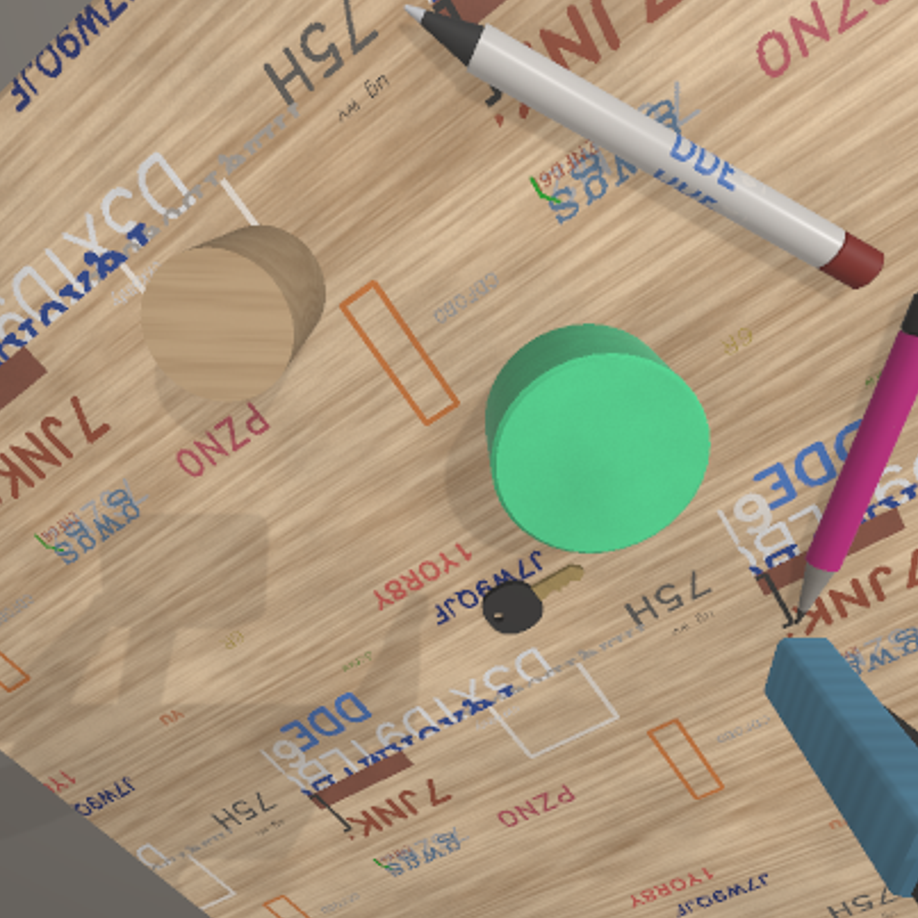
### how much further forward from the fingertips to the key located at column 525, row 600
approx. 13.8 centimetres

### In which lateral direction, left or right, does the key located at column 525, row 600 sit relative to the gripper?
right

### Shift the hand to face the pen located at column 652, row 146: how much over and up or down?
right 6.5 centimetres, up 5.5 centimetres

